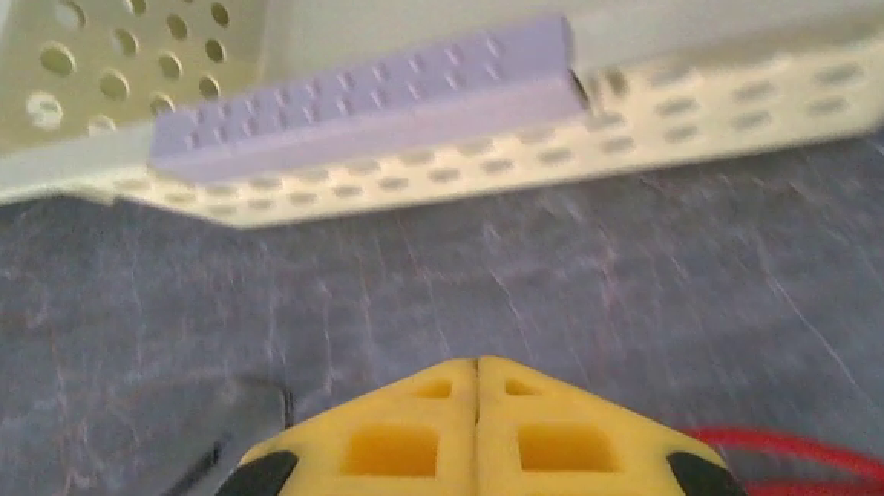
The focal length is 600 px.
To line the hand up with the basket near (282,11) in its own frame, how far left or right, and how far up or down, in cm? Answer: You'd move 7.7 cm left and 2.4 cm up.
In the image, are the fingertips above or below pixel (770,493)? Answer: In the image, the fingertips are above pixel (770,493).
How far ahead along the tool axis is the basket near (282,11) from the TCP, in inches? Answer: 6.5 in ahead.
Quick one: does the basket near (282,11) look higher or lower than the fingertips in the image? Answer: The basket near (282,11) is higher in the image.
